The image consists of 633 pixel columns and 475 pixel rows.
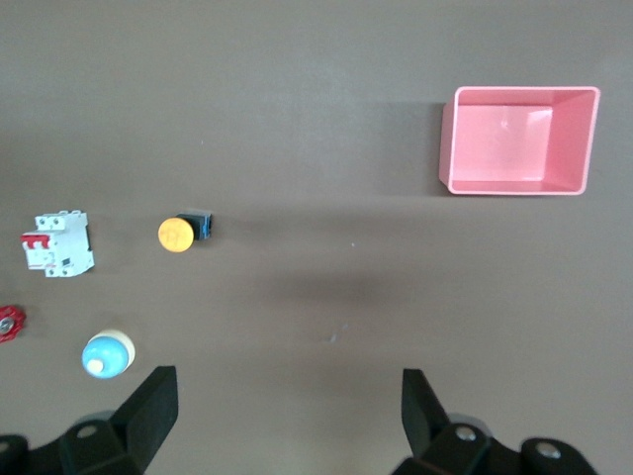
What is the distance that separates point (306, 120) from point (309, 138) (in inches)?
0.84

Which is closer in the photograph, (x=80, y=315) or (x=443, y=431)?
(x=443, y=431)

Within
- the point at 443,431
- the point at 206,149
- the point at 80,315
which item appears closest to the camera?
the point at 443,431

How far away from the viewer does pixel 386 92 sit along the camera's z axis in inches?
17.94

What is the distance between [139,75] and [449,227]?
1.399 ft

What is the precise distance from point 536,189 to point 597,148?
11.4 cm

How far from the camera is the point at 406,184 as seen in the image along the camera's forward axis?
478mm

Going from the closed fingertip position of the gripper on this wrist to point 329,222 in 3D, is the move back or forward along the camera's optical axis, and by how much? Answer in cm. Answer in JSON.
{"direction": "forward", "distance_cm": 32.8}

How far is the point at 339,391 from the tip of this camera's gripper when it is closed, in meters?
0.413

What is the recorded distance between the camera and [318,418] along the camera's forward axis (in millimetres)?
554

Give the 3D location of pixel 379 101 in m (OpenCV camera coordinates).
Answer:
(0.072, -0.165, 0.458)

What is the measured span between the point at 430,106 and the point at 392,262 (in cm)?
19.8

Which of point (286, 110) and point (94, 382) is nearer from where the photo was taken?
point (286, 110)

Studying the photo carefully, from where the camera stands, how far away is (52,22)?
452mm

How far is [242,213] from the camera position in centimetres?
49.4

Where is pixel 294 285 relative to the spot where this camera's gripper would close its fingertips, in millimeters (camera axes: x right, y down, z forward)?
(-22, 2, 348)

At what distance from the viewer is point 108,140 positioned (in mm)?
480

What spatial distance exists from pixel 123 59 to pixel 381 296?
437 millimetres

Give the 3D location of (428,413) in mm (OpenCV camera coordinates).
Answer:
(33, 53, 115)

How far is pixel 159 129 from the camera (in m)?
0.474

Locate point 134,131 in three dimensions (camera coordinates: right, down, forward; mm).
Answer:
(-232, -135, 476)

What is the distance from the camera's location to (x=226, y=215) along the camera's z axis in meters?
0.495

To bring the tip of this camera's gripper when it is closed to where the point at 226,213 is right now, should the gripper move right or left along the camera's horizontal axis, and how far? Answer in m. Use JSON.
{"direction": "left", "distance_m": 0.109}

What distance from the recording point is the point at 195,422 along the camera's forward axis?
56.5 cm

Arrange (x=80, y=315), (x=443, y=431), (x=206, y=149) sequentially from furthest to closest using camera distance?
1. (x=80, y=315)
2. (x=206, y=149)
3. (x=443, y=431)

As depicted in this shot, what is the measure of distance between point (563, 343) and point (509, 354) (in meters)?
0.072

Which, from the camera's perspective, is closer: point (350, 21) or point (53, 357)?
point (350, 21)
